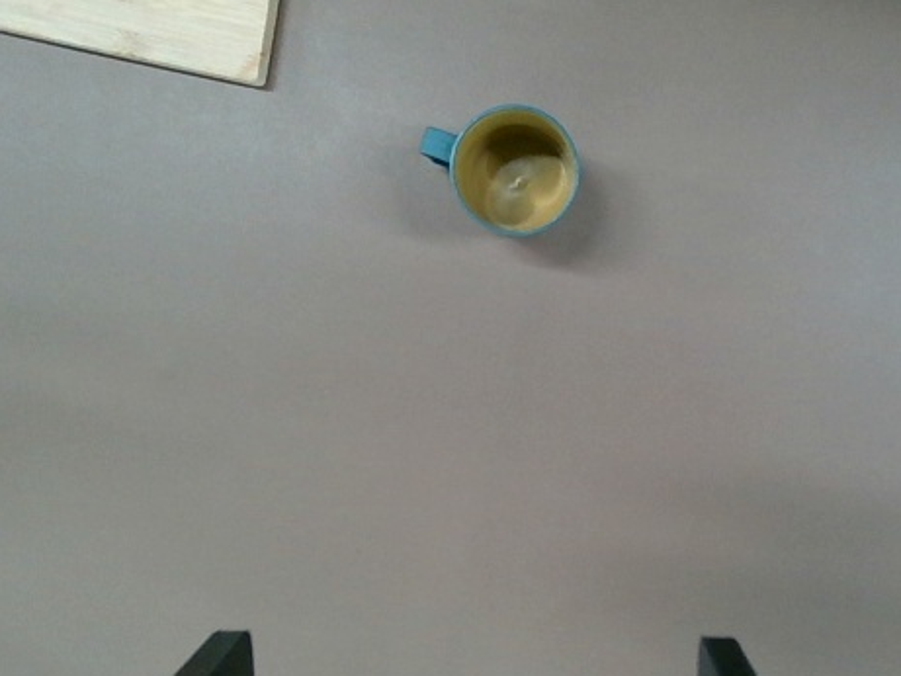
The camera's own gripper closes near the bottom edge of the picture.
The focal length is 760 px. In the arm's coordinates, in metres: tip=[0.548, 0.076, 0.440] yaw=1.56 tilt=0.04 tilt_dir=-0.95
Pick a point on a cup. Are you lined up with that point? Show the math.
Cup: pixel (513, 165)
Where the gripper would land: (530, 377)
Gap right in the image ~ -0.011 m
Gap up in the image ~ 0.159 m
Image right, in the arm's axes = (cos(yaw), sin(yaw)) = (cos(1.56), sin(1.56)) = (0.011, 1.000)
Image up, in the arm's axes = (-sin(yaw), cos(yaw)) = (-1.000, 0.011)
Move = gap right * image right + gap up * image up = -0.011 * (0.011, 1.000) + 0.159 * (-1.000, 0.011) = (-0.159, -0.009) m
New position = tip + move = (0.548, 0.076) + (-0.159, -0.009) = (0.389, 0.067) m
Length of the move = sqrt((-0.159)**2 + (-0.009)**2) = 0.159 m
Lined up (within 0.02 m)? 0.159 >= 0.02, so no
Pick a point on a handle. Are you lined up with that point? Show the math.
Handle: pixel (438, 141)
Where the gripper would land: (530, 377)
Gap right in the image ~ -0.057 m
Gap up in the image ~ 0.167 m
Image right, in the arm's axes = (cos(yaw), sin(yaw)) = (cos(1.56), sin(1.56)) = (0.011, 1.000)
Image up, in the arm's axes = (-sin(yaw), cos(yaw)) = (-1.000, 0.011)
Move = gap right * image right + gap up * image up = -0.057 * (0.011, 1.000) + 0.167 * (-1.000, 0.011) = (-0.168, -0.055) m
New position = tip + move = (0.548, 0.076) + (-0.168, -0.055) = (0.380, 0.021) m
Length of the move = sqrt((-0.168)**2 + (-0.055)**2) = 0.177 m
Lined up (within 0.02 m)? 0.177 >= 0.02, so no
